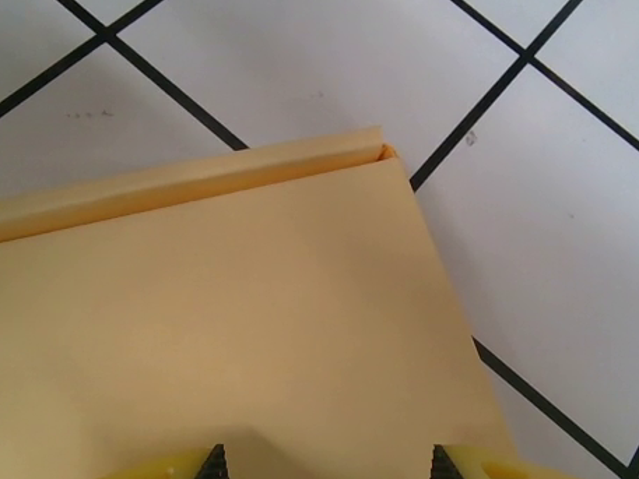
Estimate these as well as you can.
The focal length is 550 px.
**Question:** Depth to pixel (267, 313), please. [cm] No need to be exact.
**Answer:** 10 centimetres

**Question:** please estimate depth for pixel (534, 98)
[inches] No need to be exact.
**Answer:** 8 inches

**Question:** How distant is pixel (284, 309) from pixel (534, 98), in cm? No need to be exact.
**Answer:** 13 centimetres

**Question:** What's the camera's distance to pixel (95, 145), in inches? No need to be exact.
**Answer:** 6 inches

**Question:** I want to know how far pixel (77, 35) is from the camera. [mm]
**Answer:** 167 millimetres

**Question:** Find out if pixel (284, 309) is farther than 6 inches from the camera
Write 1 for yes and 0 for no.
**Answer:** 0

